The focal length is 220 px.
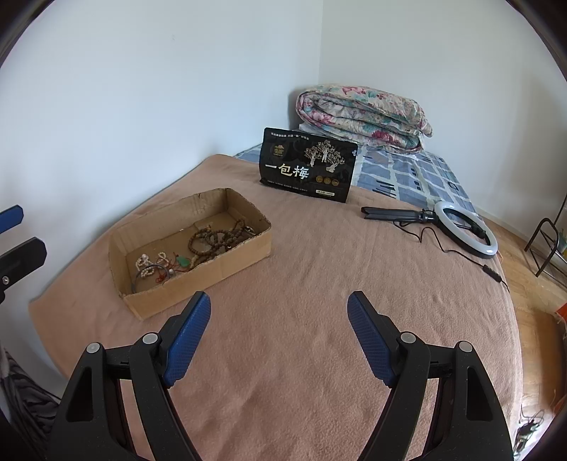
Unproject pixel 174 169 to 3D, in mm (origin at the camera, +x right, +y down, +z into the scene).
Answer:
(-310, -197, 571)

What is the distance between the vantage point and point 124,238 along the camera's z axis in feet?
1.10

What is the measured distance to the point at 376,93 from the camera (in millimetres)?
855

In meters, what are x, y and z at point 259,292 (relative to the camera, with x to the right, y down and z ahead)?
(-0.030, 0.084, 0.319)

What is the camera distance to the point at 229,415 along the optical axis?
0.592 feet

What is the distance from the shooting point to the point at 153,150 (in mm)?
479

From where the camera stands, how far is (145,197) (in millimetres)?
509

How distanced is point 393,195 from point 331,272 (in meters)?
0.42

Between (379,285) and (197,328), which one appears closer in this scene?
(197,328)

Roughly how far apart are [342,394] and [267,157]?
1.694 ft

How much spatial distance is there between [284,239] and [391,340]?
1.141ft

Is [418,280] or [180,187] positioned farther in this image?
[180,187]

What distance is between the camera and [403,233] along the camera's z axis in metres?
0.45

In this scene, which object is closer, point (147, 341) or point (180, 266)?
point (147, 341)

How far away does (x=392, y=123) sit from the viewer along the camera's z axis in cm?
89.5

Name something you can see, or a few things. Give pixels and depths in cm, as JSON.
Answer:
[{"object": "box", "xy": [227, 262], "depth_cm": 30.9}]

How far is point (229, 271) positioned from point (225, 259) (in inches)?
1.34

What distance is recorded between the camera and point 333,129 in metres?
1.05
